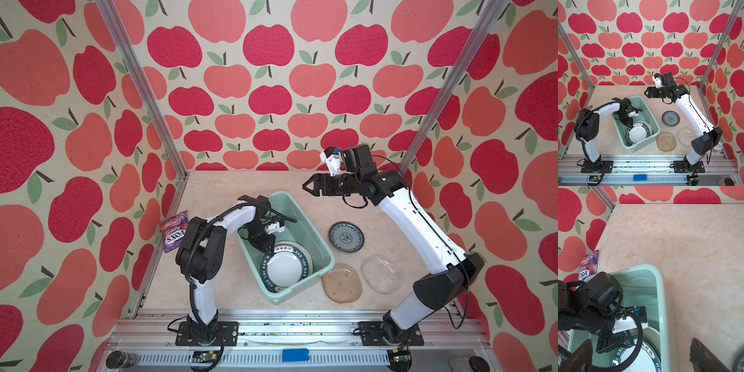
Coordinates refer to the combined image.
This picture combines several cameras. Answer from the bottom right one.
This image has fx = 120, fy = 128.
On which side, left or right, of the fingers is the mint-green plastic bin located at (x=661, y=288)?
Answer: Right, as far as I can tell.
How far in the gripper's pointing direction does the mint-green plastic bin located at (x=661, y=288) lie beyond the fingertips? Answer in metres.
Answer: The mint-green plastic bin located at (x=661, y=288): 0.141 m.
